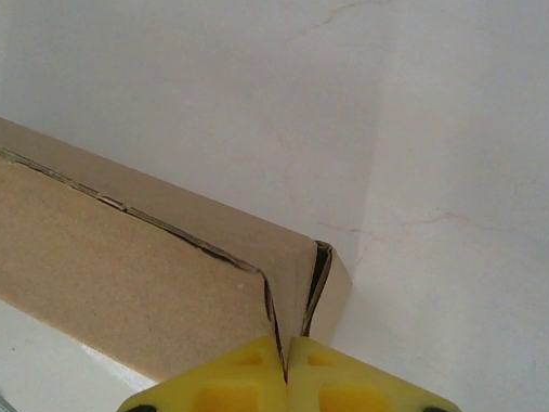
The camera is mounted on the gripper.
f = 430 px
**What depth does the camera see the box @ 101,261 at? Use m. Just the number.**
0.121

**Guess how far the point at 466,131 is from the lens. Use m. Just the number.**
0.273

**Can you estimate how far the point at 401,231 is from the box @ 101,261? Use m. Just the number.**
0.195

**The point at 401,231 is how far from the camera? Use m. Just the number.**
0.267

**how far is the point at 476,322 from the point at 220,200 in real life
Use m. Just the number.**
0.180

**I'd like to know the distance between the point at 466,131 and the point at 352,27. Use m. Just the number.**
0.110

**the depth at the point at 538,197? Use m. Just the number.**
0.255

**Which one is more in the foreground, the point at 287,389 or the point at 352,27?**
point at 287,389

